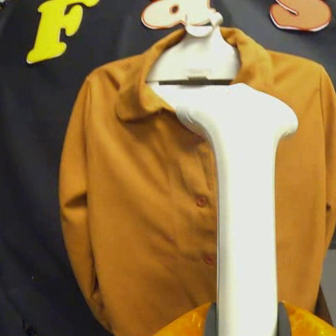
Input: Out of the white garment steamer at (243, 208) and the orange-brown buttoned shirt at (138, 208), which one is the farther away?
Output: The orange-brown buttoned shirt is the more distant one.
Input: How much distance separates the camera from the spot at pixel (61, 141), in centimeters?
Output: The camera is 88.4 centimeters from the spot at pixel (61, 141).
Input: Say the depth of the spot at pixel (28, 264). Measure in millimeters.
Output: I'd say 977 millimeters.
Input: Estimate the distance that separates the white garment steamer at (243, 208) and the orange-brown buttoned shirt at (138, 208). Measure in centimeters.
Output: ~31.4 centimeters
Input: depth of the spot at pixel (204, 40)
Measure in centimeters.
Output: Depth: 41.7 centimeters.
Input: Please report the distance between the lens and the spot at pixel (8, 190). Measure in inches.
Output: Around 37.3 inches.
